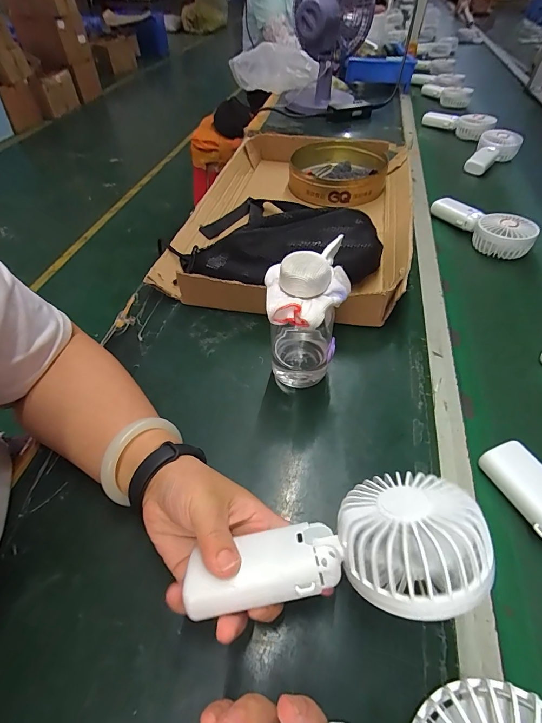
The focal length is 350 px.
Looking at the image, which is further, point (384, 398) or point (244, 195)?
point (244, 195)

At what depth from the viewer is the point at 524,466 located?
1.067 ft

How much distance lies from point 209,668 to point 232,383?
9.75 inches

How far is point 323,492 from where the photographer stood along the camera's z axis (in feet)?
1.077

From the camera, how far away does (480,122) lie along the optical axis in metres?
0.882

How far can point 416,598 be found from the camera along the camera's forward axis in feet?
0.617

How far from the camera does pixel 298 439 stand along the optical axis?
36.6 cm

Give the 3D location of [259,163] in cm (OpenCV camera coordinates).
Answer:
(-2.5, -43.2, 77.3)

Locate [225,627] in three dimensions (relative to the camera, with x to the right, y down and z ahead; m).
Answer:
(-0.026, 0.153, 0.204)

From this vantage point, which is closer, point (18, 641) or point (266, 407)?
point (18, 641)

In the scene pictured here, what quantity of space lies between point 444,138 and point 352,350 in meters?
0.840

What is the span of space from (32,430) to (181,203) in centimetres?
176.1

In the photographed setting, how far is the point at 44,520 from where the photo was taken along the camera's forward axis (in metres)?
0.315

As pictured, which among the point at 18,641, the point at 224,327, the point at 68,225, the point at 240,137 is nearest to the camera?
the point at 18,641

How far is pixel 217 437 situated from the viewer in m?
0.371

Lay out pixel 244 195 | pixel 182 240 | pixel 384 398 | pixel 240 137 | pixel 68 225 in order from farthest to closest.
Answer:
pixel 68 225
pixel 240 137
pixel 244 195
pixel 182 240
pixel 384 398

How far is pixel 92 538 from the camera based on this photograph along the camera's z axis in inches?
12.04

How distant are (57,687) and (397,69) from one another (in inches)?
56.88

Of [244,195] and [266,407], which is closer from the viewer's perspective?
[266,407]

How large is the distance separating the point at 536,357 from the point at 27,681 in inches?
22.93

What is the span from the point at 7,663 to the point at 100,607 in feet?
0.205

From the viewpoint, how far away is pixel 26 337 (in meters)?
0.295

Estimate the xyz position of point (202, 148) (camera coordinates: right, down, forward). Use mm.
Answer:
(-250, -778, 1293)
